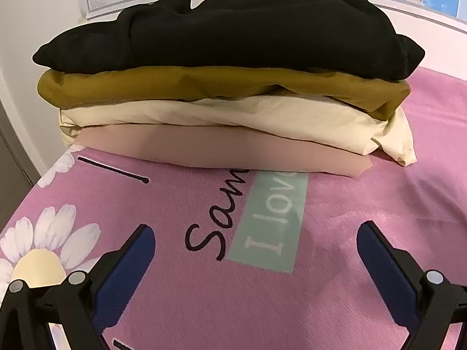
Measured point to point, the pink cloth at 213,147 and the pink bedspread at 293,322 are 16.1 centimeters apart.
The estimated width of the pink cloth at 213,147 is 3.9 centimeters.
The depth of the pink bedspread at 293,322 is 13.1 centimeters.
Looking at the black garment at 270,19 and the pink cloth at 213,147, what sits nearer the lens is the black garment.
